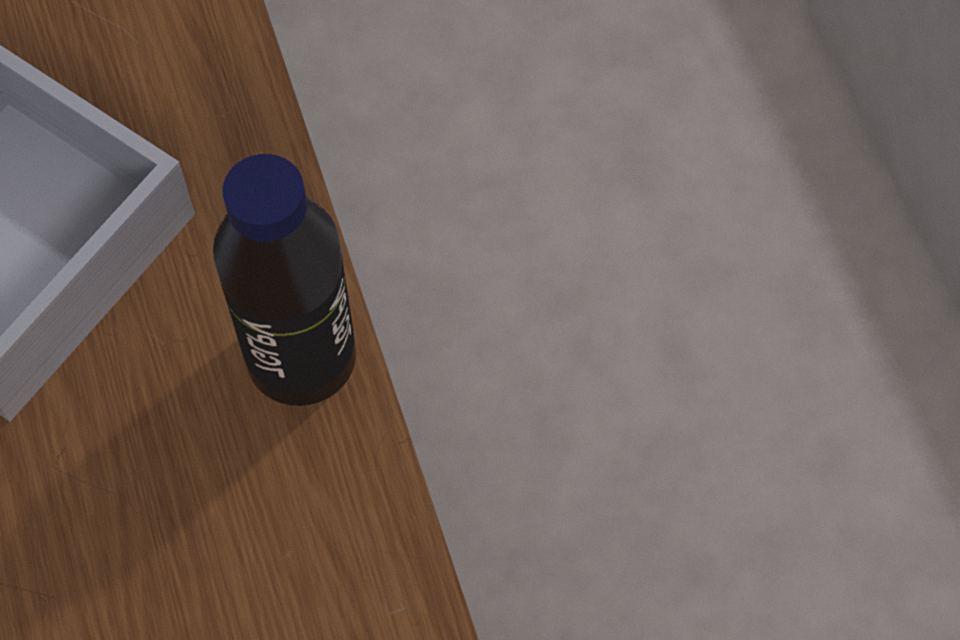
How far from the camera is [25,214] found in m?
0.780

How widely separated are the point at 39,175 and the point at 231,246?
0.630 ft

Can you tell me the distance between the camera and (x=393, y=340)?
1.719 m

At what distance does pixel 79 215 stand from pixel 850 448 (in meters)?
1.064

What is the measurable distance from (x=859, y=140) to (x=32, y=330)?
1279mm

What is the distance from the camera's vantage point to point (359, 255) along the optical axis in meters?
1.761

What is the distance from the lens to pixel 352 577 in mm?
711

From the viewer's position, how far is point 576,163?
180.9cm

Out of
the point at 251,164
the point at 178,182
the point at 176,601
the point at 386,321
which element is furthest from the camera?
the point at 386,321

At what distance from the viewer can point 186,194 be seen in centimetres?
76.5

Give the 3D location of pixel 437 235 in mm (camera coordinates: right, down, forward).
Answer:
(-45, -89, 1771)

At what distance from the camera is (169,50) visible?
823 millimetres

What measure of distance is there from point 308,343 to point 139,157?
13.0 cm

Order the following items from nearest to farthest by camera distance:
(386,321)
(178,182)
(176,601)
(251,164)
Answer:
1. (251,164)
2. (176,601)
3. (178,182)
4. (386,321)

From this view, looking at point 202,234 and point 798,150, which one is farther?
point 798,150

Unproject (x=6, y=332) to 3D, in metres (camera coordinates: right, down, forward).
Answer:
(-0.199, 0.005, 0.705)

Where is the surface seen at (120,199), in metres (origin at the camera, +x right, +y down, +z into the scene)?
(-0.168, -0.056, 0.784)

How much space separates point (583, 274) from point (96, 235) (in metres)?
1.063

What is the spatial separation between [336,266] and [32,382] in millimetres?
168

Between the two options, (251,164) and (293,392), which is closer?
(251,164)

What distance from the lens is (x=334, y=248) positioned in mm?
655

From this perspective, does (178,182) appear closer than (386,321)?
Yes

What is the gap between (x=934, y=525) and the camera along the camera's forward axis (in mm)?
1638
